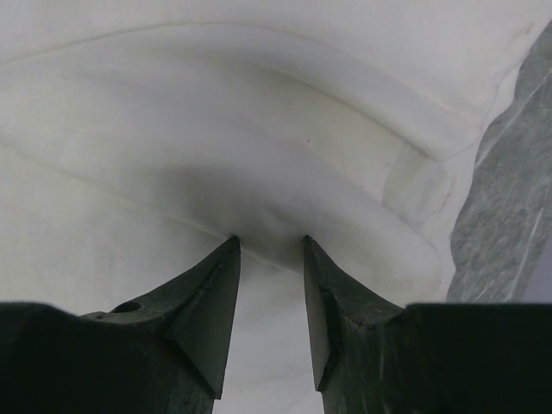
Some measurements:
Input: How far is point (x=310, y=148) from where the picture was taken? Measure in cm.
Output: 16.1
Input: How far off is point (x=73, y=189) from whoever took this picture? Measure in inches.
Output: 4.7
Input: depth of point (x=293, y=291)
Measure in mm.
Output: 187
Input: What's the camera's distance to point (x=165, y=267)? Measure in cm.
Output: 14.6
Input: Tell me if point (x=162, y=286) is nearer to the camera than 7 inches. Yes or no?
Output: yes
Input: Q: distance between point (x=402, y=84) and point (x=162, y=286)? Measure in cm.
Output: 13.9
